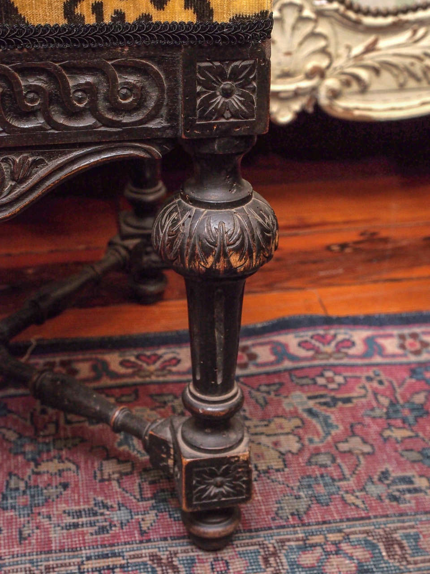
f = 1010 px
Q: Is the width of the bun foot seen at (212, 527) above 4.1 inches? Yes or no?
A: no
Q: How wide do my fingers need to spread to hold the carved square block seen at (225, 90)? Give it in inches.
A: 3.0 inches
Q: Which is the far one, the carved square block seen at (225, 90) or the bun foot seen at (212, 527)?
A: the bun foot
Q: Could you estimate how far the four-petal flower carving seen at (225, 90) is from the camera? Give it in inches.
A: 31.2 inches
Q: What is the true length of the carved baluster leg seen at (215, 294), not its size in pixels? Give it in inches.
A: 14.2 inches
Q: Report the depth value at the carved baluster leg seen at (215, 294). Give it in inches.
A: 34.9 inches
